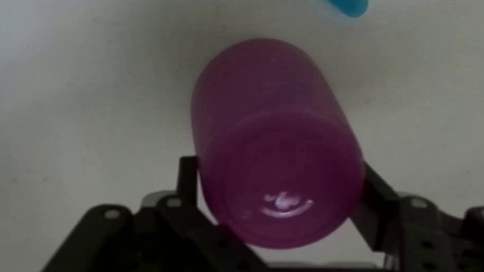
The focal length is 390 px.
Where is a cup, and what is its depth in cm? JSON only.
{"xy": [268, 79], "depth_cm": 15.7}
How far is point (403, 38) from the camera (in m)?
0.20
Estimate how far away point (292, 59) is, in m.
0.18
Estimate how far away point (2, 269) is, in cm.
27.4
